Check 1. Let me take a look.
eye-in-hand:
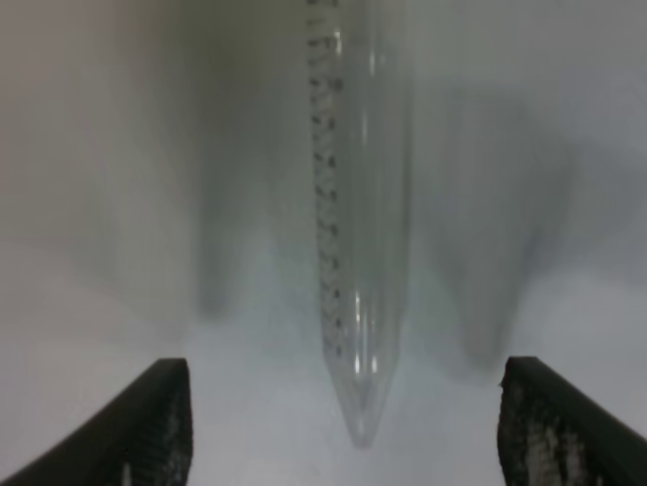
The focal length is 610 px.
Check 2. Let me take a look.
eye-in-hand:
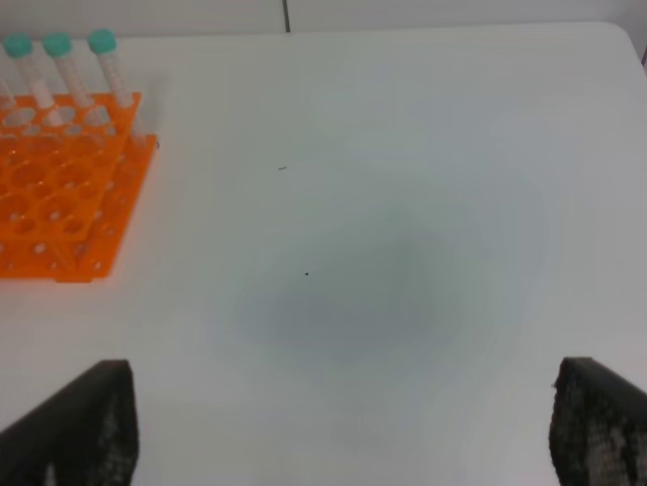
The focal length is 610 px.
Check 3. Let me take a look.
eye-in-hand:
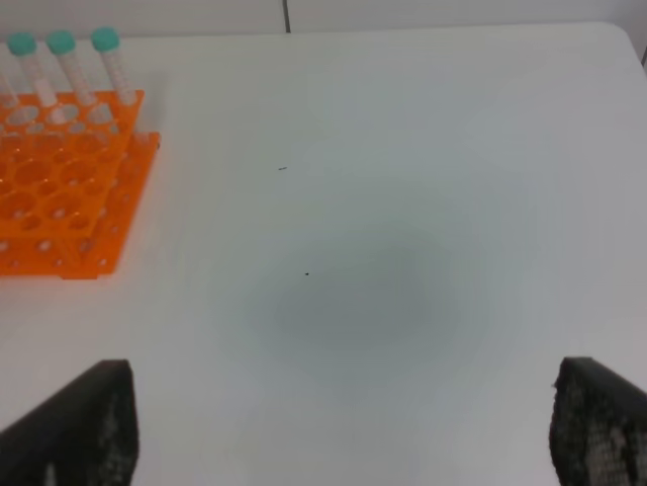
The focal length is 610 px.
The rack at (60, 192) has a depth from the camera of 0.471 m.
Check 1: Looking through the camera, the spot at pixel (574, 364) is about 0.141 m away.
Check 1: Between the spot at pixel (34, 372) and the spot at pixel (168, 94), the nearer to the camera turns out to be the spot at pixel (168, 94).
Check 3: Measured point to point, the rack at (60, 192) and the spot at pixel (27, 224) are 0.033 m apart.
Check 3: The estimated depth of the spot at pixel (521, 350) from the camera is 0.425 m.
